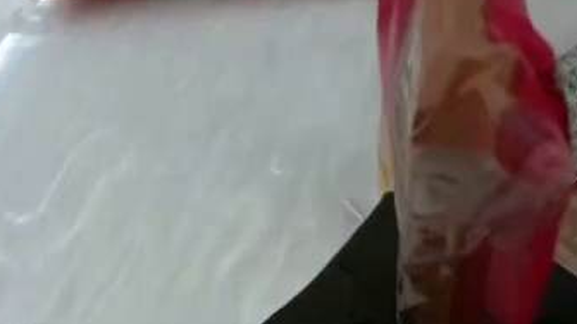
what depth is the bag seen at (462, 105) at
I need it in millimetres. 52 mm
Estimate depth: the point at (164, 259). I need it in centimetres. 18.0 cm
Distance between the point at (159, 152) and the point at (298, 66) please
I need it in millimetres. 59 mm
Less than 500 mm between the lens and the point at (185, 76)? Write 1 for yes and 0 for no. 1
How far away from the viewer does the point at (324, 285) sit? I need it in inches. 2.8 in
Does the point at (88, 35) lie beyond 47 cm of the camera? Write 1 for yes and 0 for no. 0
